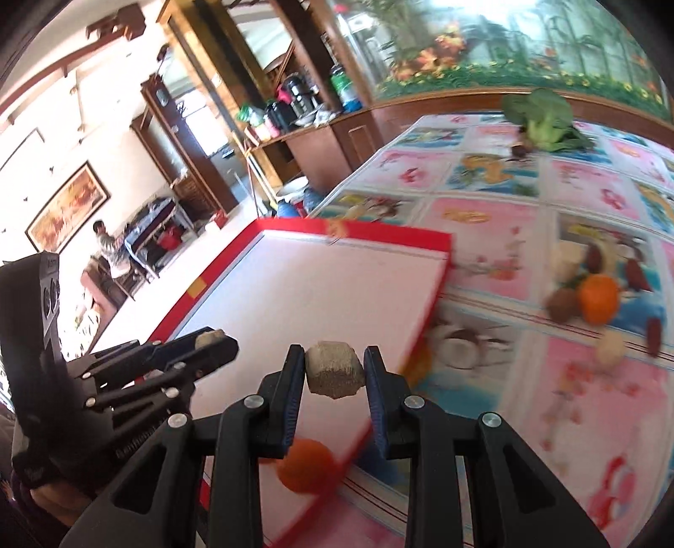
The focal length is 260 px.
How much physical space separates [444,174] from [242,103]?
6.054ft

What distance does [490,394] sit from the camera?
0.382ft

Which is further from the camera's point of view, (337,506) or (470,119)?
(470,119)

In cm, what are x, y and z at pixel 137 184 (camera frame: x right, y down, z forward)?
(-332.8, -170.3, 323.5)

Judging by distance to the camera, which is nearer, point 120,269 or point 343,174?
point 343,174

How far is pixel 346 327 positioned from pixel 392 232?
89 mm

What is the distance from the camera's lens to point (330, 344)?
0.370 feet

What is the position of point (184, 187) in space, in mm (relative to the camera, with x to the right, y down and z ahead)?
(-2246, -1472, 3248)

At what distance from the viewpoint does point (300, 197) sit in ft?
5.23

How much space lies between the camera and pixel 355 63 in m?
0.96

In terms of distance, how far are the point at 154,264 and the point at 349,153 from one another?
3.14 metres

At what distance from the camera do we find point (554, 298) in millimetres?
116

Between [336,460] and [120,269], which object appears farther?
[120,269]

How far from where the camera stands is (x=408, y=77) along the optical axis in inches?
35.71

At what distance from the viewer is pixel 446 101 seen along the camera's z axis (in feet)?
2.82

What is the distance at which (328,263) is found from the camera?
24.3cm

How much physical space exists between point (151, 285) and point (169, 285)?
0.67 meters
